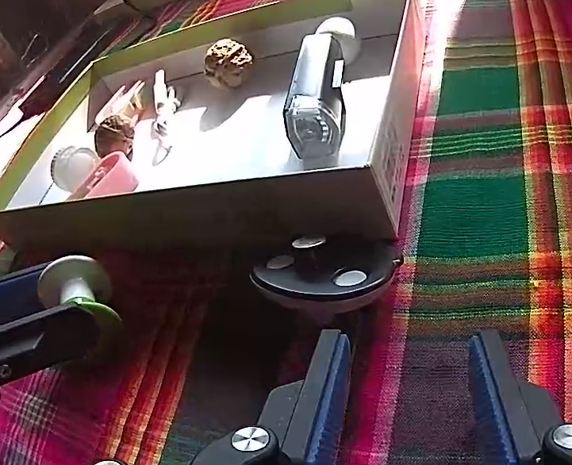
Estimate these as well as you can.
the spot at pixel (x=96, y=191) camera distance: 23.9 centimetres
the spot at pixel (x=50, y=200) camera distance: 29.3 centimetres
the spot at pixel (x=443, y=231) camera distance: 16.0 centimetres
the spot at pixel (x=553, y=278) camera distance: 13.1 centimetres
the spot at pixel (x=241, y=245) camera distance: 19.2 centimetres
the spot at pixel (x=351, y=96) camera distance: 23.0 centimetres
